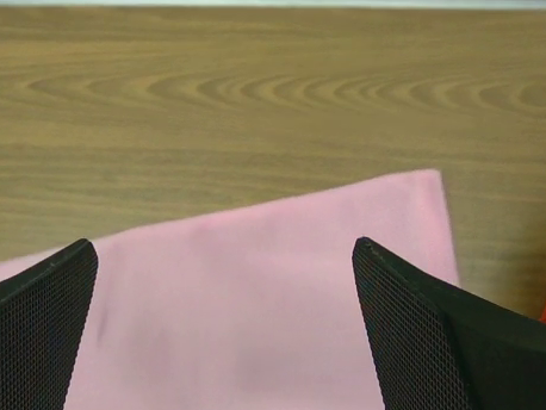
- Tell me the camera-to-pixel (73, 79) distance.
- The depth of pixel (73, 79) is 319 millimeters.
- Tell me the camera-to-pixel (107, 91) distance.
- The depth of pixel (107, 91) is 315 millimeters.
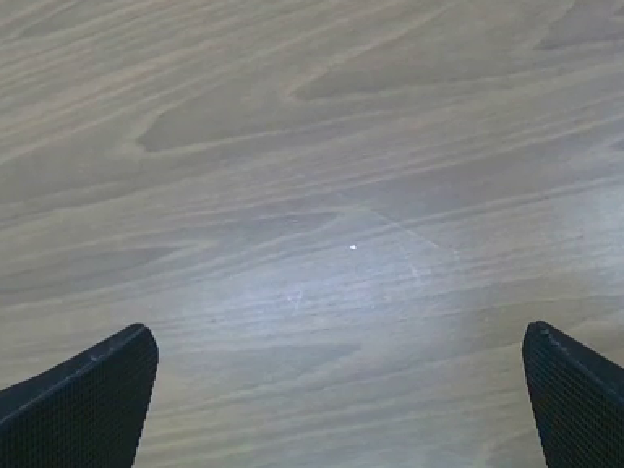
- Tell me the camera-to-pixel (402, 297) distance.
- The depth of pixel (402, 297) is 334 millimeters.
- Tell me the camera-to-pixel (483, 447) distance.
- The depth of pixel (483, 447) is 312 millimeters.
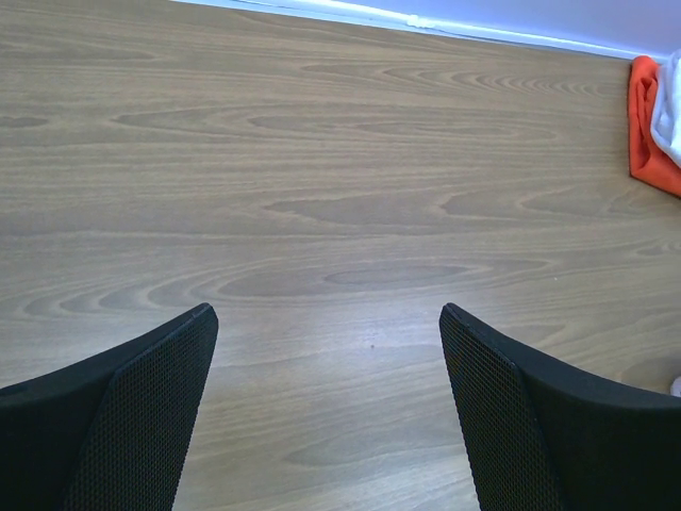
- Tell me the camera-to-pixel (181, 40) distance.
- The depth of pixel (181, 40) is 418 millimeters.
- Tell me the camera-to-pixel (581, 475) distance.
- The depth of pixel (581, 475) is 63 millimeters.
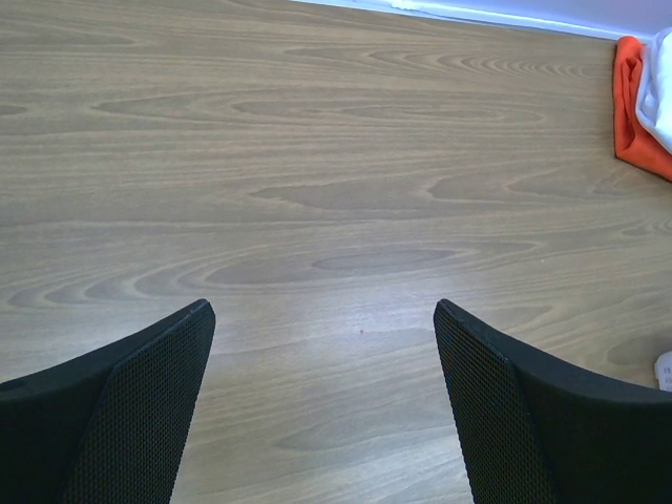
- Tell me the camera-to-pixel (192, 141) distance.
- The depth of pixel (192, 141) is 382 millimeters.
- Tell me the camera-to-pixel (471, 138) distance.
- The depth of pixel (471, 138) is 484 millimeters.
